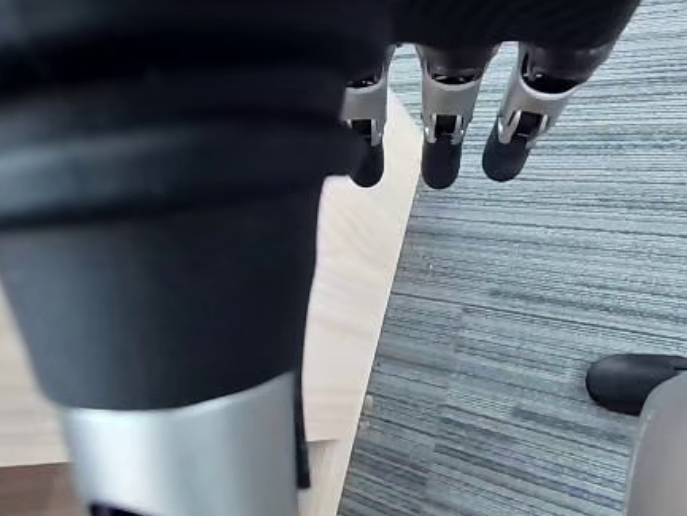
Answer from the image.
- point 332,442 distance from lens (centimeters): 61.9
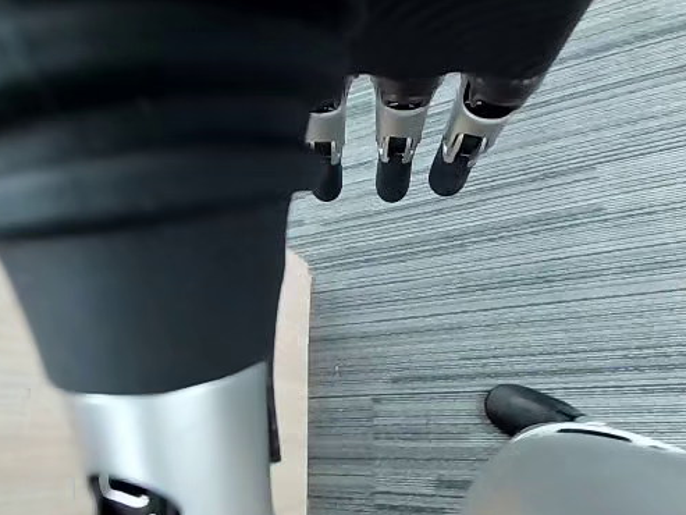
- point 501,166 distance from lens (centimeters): 67.8
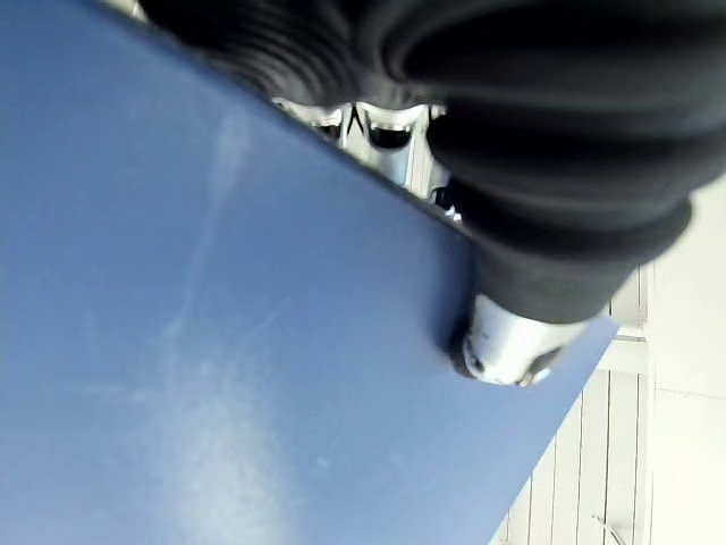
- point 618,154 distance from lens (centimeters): 4.7
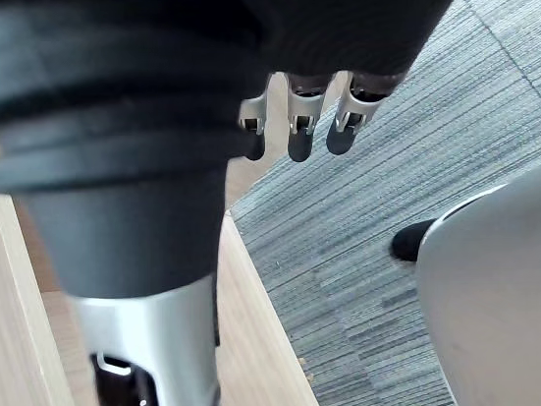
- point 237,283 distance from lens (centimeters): 59.6
